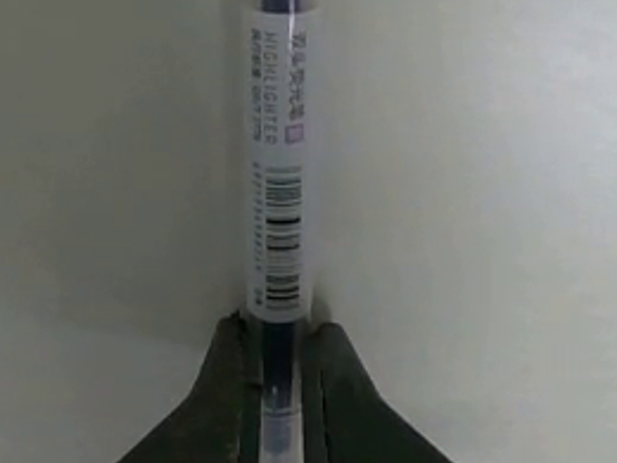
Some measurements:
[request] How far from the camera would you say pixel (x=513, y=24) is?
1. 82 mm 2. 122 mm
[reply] 2
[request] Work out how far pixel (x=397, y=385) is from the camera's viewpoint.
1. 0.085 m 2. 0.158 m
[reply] 2
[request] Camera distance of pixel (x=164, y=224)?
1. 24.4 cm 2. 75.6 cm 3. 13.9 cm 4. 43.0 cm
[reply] 3
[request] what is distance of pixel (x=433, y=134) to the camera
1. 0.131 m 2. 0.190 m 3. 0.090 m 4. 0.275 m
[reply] 1
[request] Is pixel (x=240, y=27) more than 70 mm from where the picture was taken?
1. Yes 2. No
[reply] 1
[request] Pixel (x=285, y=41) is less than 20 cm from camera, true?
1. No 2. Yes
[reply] 2
